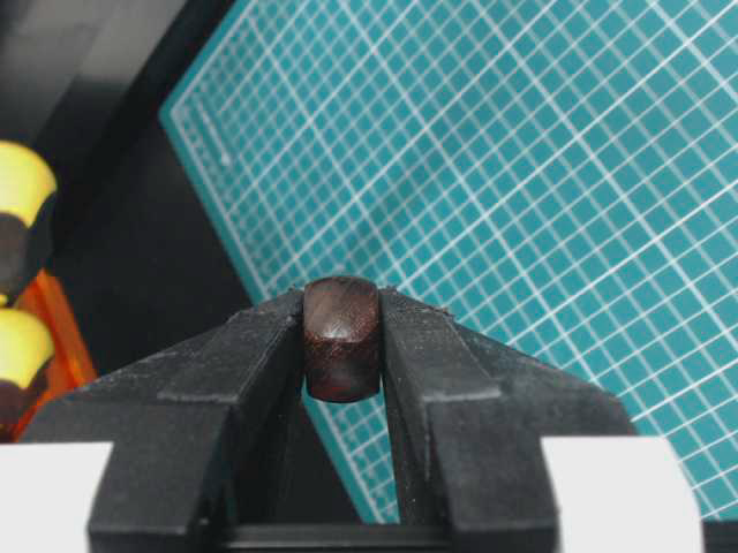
pixel (153, 111) vs pixel (714, 224) nearer ... pixel (714, 224)
depth at pixel (650, 396) (mm) ... 258
pixel (650, 396) to pixel (709, 267) straight line (mm) ... 49
direct distance pixel (714, 224)–pixel (153, 111) (mm) ... 314
